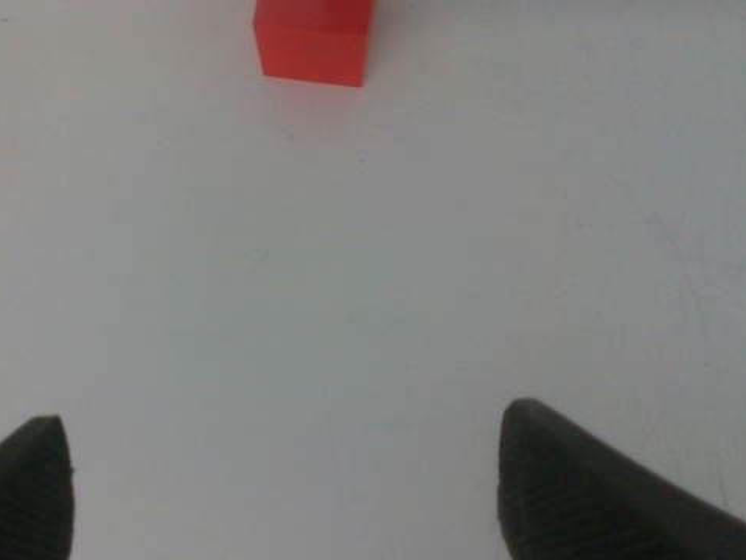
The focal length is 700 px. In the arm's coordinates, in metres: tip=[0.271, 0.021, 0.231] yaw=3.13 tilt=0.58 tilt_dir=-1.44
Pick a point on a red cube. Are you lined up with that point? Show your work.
Red cube: at (311, 31)
Going straight down, the gripper lands at: (332, 428)
Error right in the picture ≈ 0.003 m
Error up in the picture ≈ 0.168 m
Picture right, in the arm's axes = (cos(yaw), sin(yaw)) = (cos(3.13), sin(3.13)) = (-1.000, 0.012)
Picture up, in the arm's axes = (-sin(yaw), cos(yaw)) = (-0.012, -1.000)
Move = error right × picture right + error up × picture up = 0.003 × (-1.000, 0.012) + 0.168 × (-0.012, -1.000) = (-0.005, -0.168) m
Goal = tip + move = (0.271, 0.021) + (-0.005, -0.168) = (0.266, -0.147) m
Length of the move = √((-0.005)² + (-0.168)²) = 0.168 m
Lined up (within 0.02 m)? 0.168 ≥ 0.02, so no
